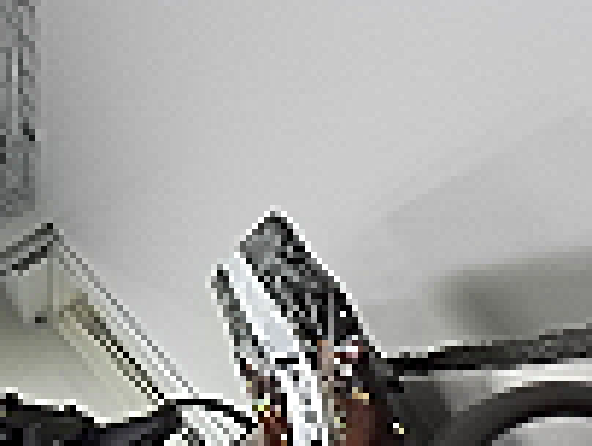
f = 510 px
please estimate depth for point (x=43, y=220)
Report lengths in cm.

155.1cm

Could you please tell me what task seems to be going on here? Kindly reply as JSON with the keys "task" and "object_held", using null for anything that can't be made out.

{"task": null, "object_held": null}

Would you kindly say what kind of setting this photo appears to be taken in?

Indoors, in a room

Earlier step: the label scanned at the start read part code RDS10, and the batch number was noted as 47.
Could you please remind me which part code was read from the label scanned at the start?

The part code read from the label was RDS10.

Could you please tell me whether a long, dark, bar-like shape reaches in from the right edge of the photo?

Yes, there is.

